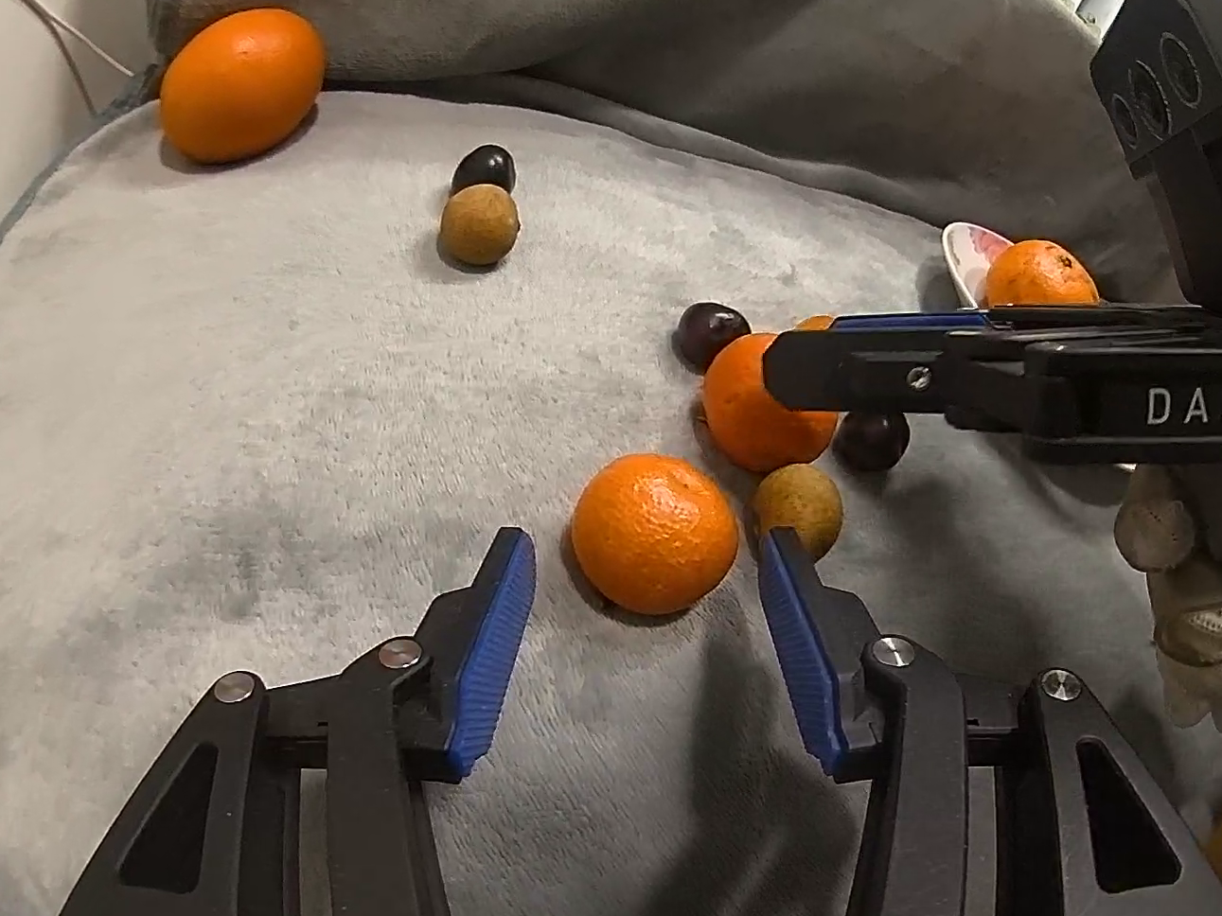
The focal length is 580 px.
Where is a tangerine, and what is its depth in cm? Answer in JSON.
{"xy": [657, 532], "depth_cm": 11.5}
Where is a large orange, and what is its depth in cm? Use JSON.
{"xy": [240, 85], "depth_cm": 15.6}
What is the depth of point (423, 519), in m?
0.12
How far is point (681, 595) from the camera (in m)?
0.12
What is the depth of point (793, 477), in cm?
14.7
